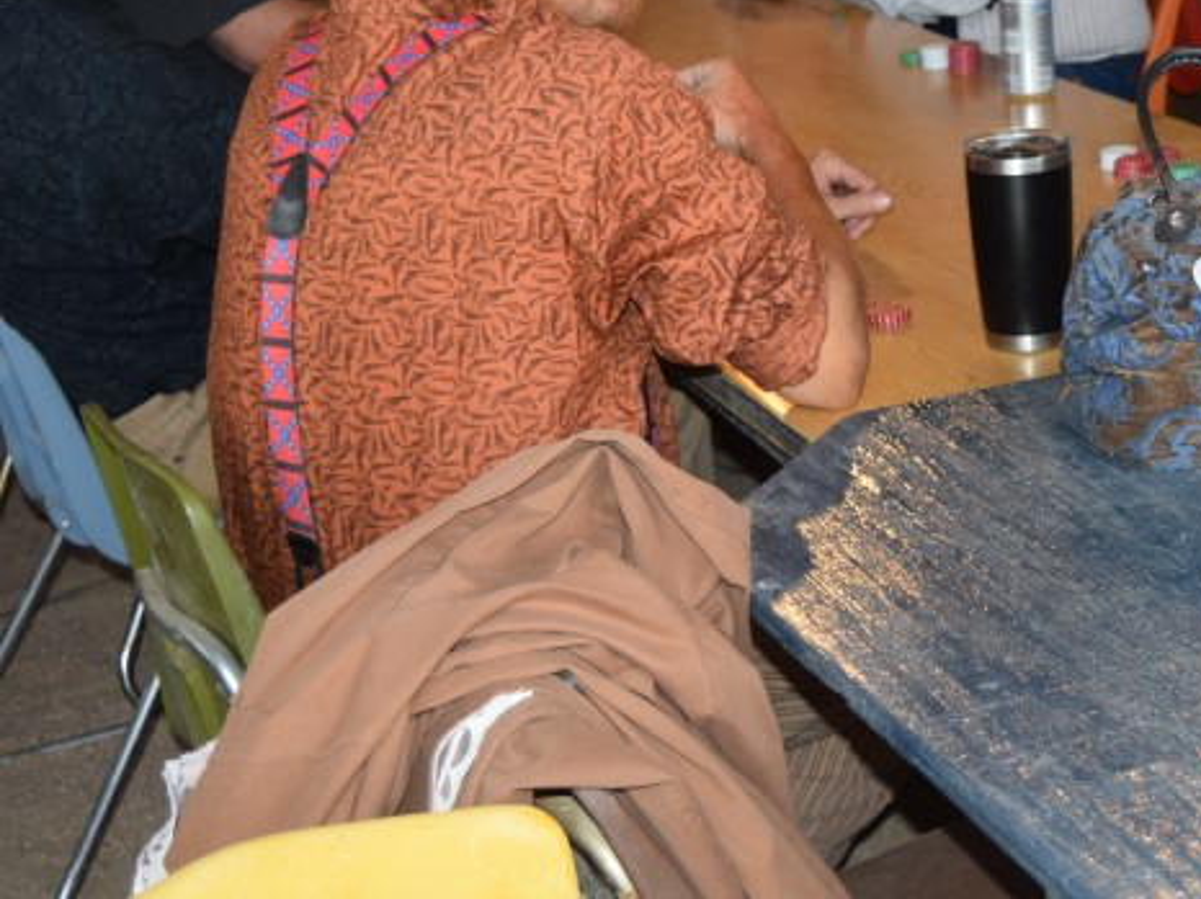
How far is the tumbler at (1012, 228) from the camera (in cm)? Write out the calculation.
Endpoints: (1019, 129), (1027, 353)
Real span: about 18.8 cm
Apparent span = sqrt((1027 - 1019)^2 + (353 - 129)^2) = 224 px
Focal length: about 2620 px
Distance = focal length * real span / apparent span = 2620 * 18.8 / 224 = 219.9 cm
